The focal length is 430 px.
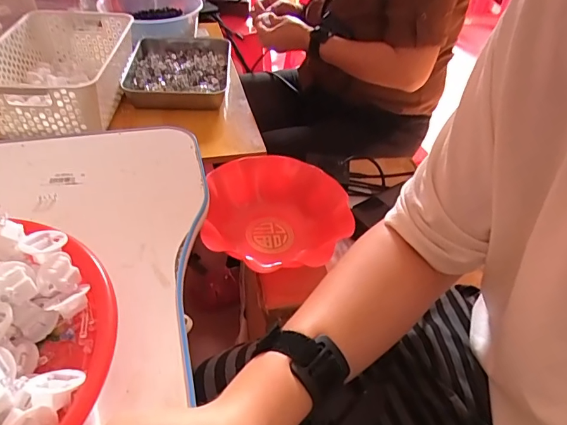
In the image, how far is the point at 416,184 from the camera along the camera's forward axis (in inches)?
13.66

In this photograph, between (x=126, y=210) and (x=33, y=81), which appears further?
(x=33, y=81)

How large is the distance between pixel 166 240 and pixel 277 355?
0.291 meters

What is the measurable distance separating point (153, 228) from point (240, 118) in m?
0.398

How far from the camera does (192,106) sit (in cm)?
84.6

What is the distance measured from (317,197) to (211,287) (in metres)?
0.529

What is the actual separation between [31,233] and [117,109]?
55.6 cm

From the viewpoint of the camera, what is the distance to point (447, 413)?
363 millimetres

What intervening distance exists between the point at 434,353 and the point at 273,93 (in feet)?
2.789

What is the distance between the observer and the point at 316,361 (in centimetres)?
27.7

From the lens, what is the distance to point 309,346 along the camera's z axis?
0.284 meters

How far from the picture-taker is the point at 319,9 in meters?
0.987

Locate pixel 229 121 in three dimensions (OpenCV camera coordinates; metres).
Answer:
(-0.103, -0.172, 0.817)

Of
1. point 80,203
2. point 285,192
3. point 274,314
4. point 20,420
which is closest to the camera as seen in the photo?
point 20,420

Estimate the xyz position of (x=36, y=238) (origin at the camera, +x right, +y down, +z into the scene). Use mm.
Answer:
(-192, 20, 331)

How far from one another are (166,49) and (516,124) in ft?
3.189

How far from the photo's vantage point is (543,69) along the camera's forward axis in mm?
235

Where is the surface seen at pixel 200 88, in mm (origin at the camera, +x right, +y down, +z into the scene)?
(-171, -256, 888)

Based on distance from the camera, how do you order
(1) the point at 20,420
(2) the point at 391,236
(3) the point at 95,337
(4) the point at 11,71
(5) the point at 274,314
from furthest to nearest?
1. (4) the point at 11,71
2. (5) the point at 274,314
3. (2) the point at 391,236
4. (3) the point at 95,337
5. (1) the point at 20,420

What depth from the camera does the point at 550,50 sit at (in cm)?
22.8

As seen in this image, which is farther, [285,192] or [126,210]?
[285,192]

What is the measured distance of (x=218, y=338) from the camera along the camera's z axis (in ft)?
3.543

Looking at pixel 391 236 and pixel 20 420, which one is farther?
pixel 391 236
